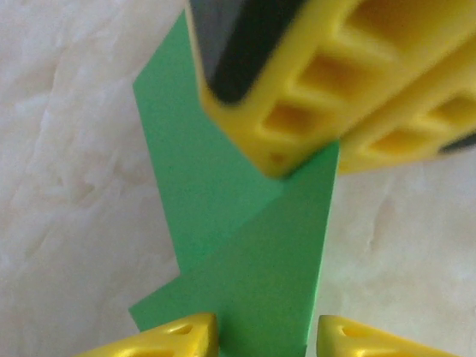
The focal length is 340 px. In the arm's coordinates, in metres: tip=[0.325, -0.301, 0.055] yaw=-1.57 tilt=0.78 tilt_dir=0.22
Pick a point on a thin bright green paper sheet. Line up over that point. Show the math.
Thin bright green paper sheet: at (258, 261)
Going straight down, the gripper lands at: (267, 331)
Error right in the picture ≈ -0.002 m
Error up in the picture ≈ 0.019 m
Picture right, in the arm's axes = (cos(yaw), sin(yaw)) = (cos(-1.57), sin(-1.57)) = (0.001, -1.000)
Picture up, in the arm's axes = (-sin(yaw), cos(yaw)) = (1.000, 0.001)
Move = error right · picture right + error up · picture up = -0.002 · (0.001, -1.000) + 0.019 · (1.000, 0.001) = (0.019, 0.002) m
Goal = tip + move = (0.325, -0.301) + (0.019, 0.002) = (0.344, -0.299) m
Distance to move = √(0.019² + 0.002²) = 0.019 m
Lined up already (within 0.02 m)? 0.019 < 0.02, so yes
